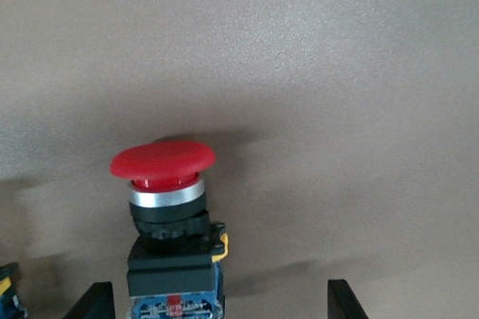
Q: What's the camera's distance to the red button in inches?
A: Roughly 5.2 in.
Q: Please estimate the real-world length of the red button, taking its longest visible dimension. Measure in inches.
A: Approximately 1.4 in.
